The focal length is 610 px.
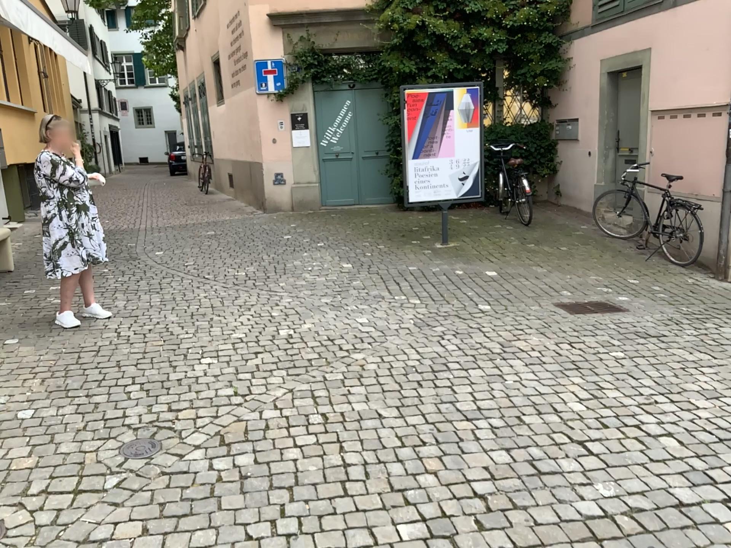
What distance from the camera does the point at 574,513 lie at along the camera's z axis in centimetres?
239

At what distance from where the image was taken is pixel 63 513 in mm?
2387

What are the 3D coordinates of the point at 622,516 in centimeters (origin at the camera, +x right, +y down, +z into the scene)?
(103, 95, 238)

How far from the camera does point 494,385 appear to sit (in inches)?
142

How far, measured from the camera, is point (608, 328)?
4.72 metres

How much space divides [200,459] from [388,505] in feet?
3.03

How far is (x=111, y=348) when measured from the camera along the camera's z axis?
4.23 meters

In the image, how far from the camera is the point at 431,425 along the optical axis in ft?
10.3

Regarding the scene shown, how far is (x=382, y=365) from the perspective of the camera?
13.0 ft

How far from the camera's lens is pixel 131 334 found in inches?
179

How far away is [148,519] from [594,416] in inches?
87.8

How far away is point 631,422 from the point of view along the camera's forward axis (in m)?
3.16

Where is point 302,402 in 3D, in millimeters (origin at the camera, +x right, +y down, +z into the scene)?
(-316, 715, 3406)

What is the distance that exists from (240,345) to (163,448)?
4.81ft

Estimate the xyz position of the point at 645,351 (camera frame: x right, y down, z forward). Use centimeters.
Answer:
(199, 53, 424)

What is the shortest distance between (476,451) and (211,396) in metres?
1.53

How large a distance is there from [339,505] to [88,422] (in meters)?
1.51
